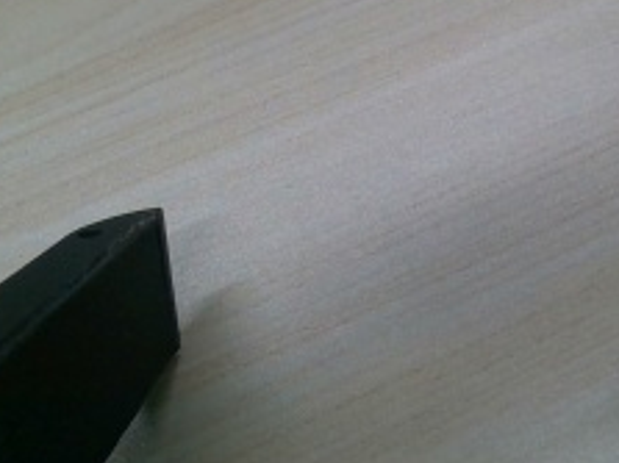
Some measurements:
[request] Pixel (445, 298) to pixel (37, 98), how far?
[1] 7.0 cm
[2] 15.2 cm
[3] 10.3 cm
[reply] 3
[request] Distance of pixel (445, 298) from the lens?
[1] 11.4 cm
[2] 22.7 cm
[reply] 1
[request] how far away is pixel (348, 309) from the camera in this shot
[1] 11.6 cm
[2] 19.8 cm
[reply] 1
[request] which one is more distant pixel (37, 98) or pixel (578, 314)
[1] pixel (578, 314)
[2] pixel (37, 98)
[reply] 2
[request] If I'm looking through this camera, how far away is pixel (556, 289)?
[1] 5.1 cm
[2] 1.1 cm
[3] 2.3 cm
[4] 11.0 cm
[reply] 4
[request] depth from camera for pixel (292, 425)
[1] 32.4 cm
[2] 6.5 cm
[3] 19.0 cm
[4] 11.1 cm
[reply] 4
